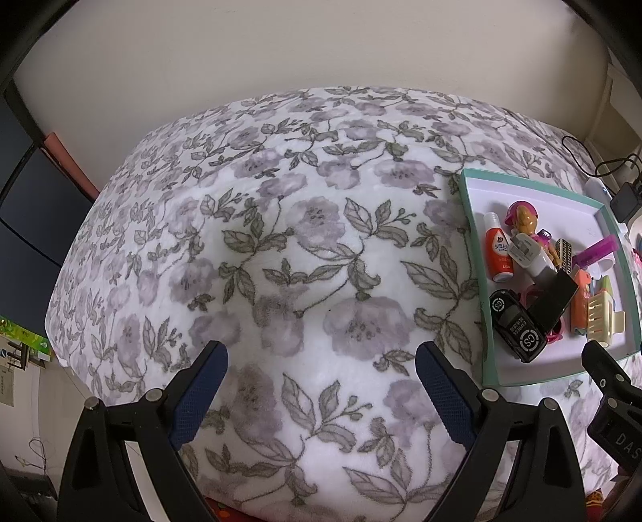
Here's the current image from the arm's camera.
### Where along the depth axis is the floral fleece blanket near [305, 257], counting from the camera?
It's about 25.1 centimetres away.

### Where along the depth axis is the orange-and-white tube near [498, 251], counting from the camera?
It's about 19.1 centimetres away.

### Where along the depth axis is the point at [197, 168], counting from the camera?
It's about 37.4 centimetres away.

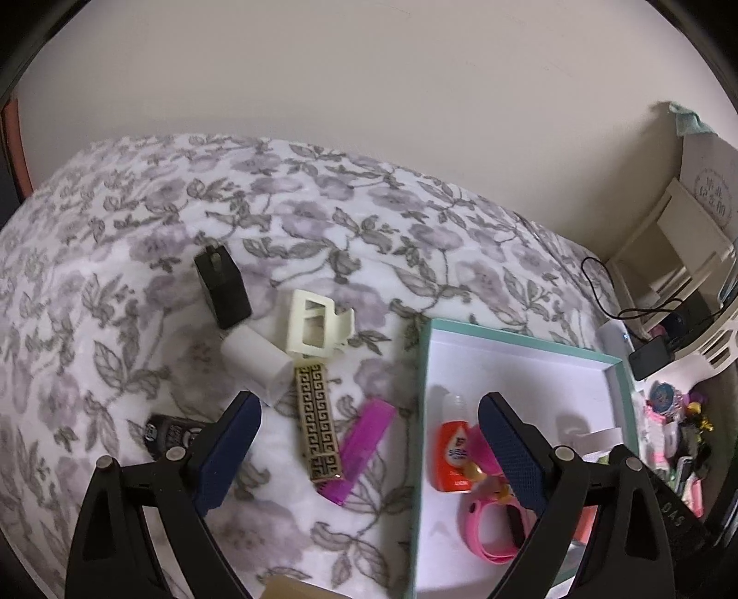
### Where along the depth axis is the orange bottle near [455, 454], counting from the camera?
It's about 17.1 centimetres away.

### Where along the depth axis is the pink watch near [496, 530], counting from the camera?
It's about 15.7 centimetres away.

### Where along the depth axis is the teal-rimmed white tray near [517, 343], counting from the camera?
It's about 24.0 centimetres away.

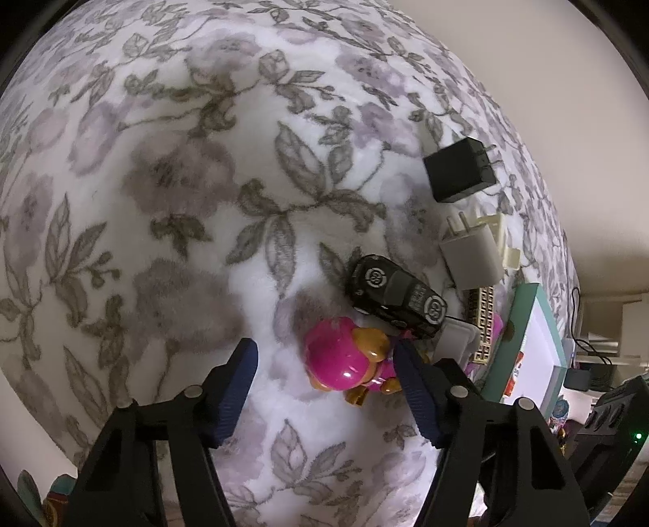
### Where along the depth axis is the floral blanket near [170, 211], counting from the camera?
It's about 11.4 centimetres away.

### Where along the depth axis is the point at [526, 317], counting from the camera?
It's about 19.5 centimetres away.

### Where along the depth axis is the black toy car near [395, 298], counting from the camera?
It's about 13.8 centimetres away.

